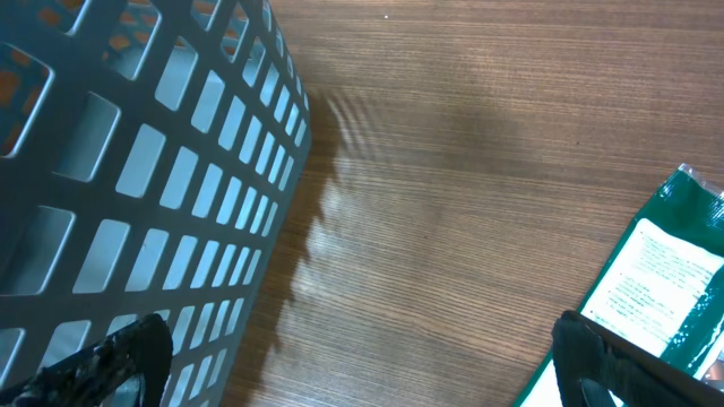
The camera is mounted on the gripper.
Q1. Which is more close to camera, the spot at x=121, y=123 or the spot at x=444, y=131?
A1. the spot at x=121, y=123

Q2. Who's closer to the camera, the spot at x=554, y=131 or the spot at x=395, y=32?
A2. the spot at x=554, y=131

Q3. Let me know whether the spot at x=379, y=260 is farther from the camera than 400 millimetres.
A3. no

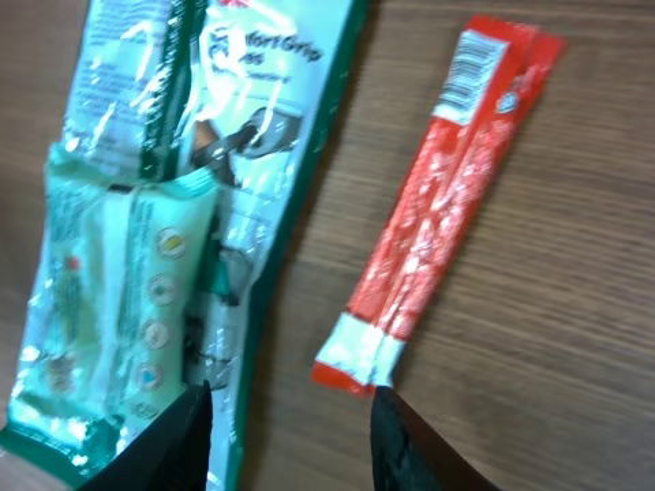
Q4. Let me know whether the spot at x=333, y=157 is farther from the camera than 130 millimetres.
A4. yes

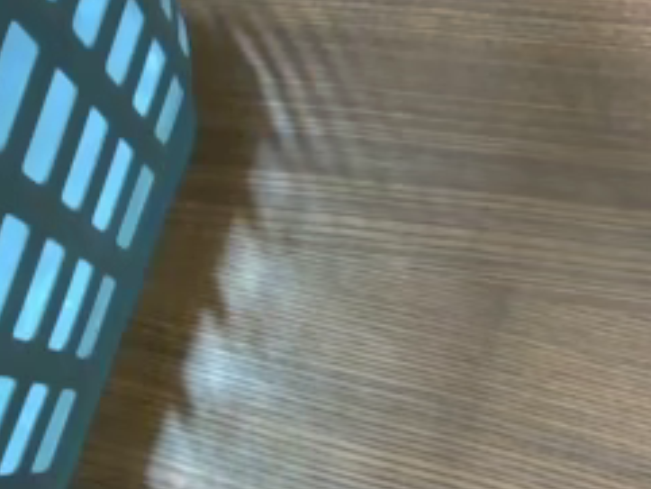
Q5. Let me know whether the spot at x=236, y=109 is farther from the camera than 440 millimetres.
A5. no

